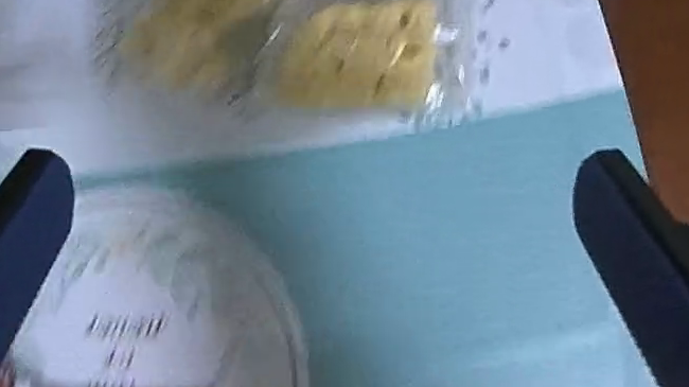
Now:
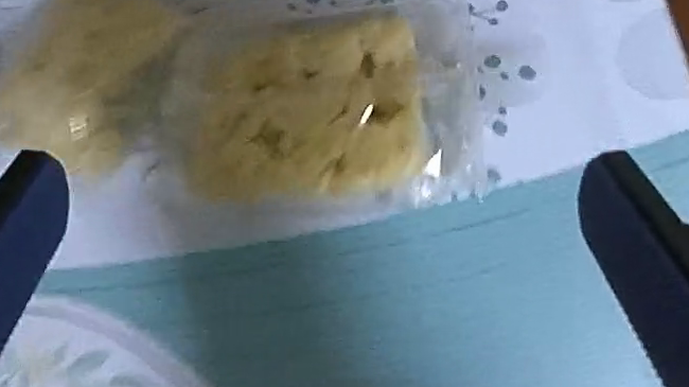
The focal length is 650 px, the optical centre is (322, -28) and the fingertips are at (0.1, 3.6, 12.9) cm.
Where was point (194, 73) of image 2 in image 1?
[290, 18]
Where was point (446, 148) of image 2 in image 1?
[448, 82]
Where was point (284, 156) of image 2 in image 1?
[343, 75]
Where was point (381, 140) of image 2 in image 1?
[407, 68]
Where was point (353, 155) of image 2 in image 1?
[389, 77]
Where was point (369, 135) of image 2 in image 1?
[400, 65]
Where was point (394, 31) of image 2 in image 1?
[423, 2]
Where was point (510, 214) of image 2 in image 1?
[487, 135]
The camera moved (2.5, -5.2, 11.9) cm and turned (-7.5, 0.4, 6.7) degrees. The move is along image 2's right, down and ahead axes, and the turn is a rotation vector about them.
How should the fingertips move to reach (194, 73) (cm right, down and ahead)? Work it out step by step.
In image 1: (290, 18)
Lens distortion: small
Without the rotation = (290, 18) rotated by (7.5, -0.4, -6.7) degrees = (286, -63)
Disparity in y = -63 - 73 = -136 px
Pixels from centre = -63 - (-28) = -35 px
Depth = (focal length * move down - pixels from centre * move ahead) / disparity = (650 * (-5.2) - (-35) * 11.9) / (-136) = (-3380 - (-416.5)) / (-136) = -2963.5 / (-136) = 21.8 cm
Right of the camera ≈ -4.4 cm
Down from the camera ≈ 3.5 cm
Offset = (right, down, depth) - fingertips = (-4.4, 3.5, 21.8) - (0.1, 3.6, 12.9) = (-4.5, -0.1, 8.9) cm
Between the fingers? no
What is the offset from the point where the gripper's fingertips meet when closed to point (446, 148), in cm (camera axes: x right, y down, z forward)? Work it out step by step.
In image 1: (448, 82)
Lens distortion: small
Without the rotation = (448, 82) rotated by (7.5, -0.4, -6.7) degrees = (449, -19)
Disparity in y = -19 - 148 = -167 px
Pixels from centre = -19 - (-28) = 9 px
Depth = (focal length * move down - pixels from centre * move ahead) / disparity = (650 * (-5.2) - 9 * 11.9) / (-167) = (-3380 - 107.1) / (-167) = -3487.1 / (-167) = 20.9 cm
Right of the camera ≈ 4.2 cm
Down from the camera ≈ 5.9 cm
Offset = (right, down, depth) - fingertips = (4.2, 5.9, 20.9) - (0.1, 3.6, 12.9) = (4.1, 2.3, 8.0) cm
Between the fingers? no
